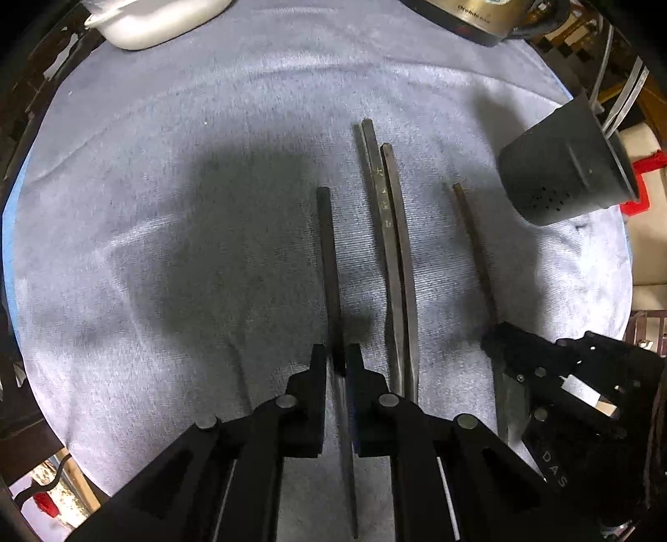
farther object (the point at 319,419 | the grey cloth @ 209,166): the grey cloth @ 209,166
camera range to the point at 384,233: 13.1 cm
depth to the point at 175,95: 12.3 cm
the point at 444,324 distance to camera: 14.0 cm
